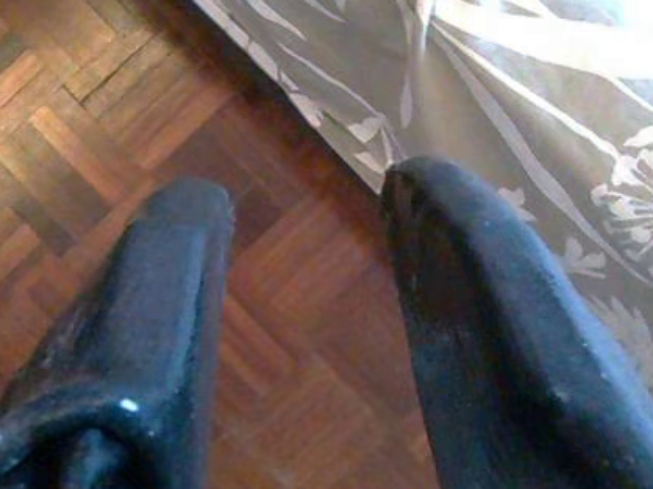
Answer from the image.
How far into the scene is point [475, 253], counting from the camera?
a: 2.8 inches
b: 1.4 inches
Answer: a
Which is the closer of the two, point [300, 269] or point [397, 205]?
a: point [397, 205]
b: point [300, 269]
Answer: a
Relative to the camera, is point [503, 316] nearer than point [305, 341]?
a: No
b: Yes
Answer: b
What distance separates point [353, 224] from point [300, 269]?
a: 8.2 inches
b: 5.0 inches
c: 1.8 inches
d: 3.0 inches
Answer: d
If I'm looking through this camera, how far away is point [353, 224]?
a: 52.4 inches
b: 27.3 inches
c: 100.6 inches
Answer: b
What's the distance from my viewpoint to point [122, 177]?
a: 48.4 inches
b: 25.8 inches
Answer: b
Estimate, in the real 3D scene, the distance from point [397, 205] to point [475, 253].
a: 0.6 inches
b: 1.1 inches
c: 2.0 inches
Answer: b
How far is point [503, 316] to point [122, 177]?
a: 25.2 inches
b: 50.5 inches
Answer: a
